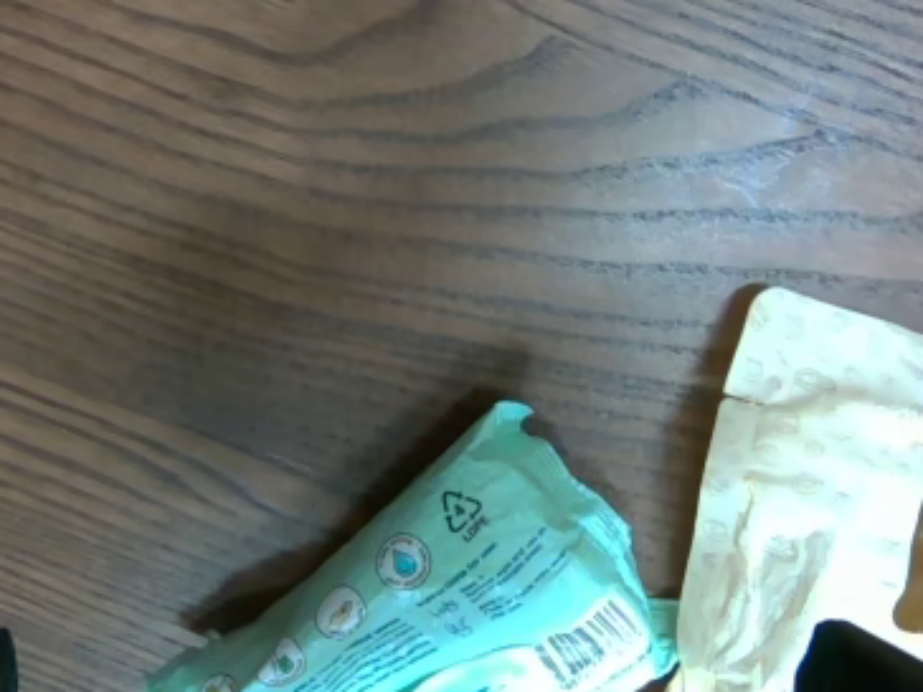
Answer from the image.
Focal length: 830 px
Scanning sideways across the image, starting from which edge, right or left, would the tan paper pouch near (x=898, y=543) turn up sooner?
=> right
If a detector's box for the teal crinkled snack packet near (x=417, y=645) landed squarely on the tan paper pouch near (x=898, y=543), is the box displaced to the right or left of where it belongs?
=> right
